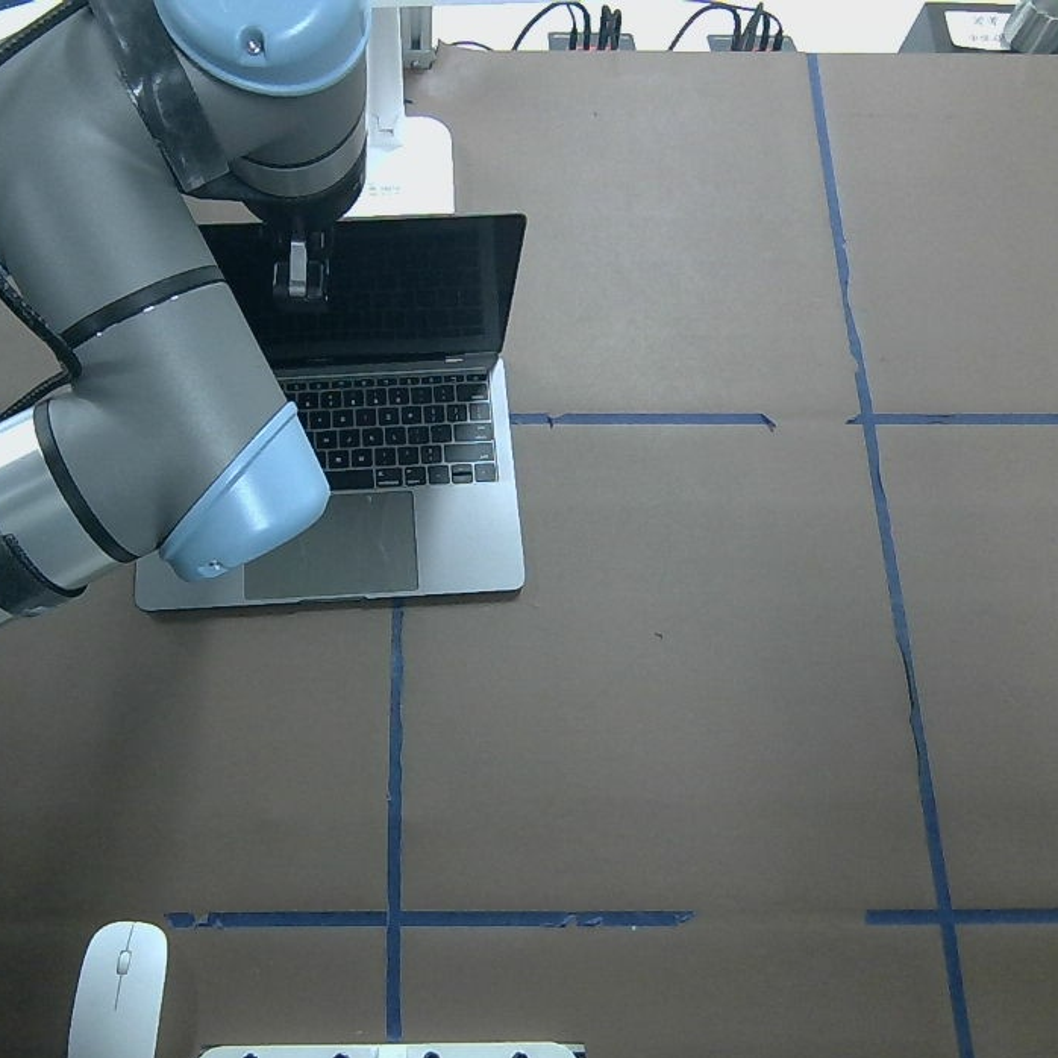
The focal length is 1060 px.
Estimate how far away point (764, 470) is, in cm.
88.8
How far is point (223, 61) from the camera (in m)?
0.378
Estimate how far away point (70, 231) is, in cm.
39.2
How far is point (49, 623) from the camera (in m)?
0.830
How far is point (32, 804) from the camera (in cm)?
78.6
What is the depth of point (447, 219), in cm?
92.6
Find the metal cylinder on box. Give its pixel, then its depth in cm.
(1032, 26), 107.6 cm
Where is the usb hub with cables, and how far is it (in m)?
(608, 20), 1.134 m
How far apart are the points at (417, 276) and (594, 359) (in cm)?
17.2
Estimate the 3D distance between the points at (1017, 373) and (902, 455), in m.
0.137
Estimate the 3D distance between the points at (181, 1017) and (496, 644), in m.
0.348
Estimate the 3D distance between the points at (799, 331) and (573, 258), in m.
0.209
